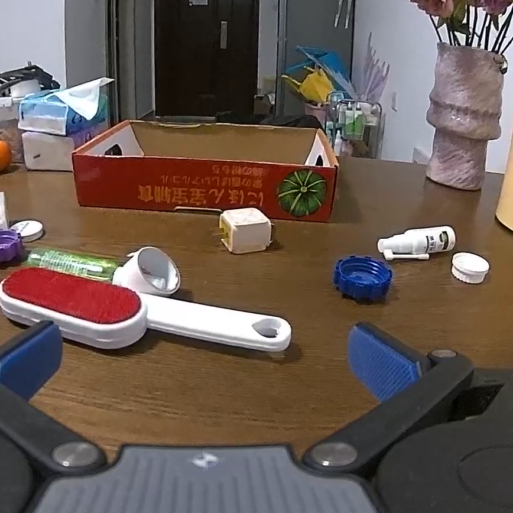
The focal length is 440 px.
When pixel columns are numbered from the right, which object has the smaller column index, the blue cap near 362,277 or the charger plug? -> The blue cap
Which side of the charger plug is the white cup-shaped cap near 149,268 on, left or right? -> Left
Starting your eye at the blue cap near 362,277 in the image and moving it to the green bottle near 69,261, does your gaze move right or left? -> Left
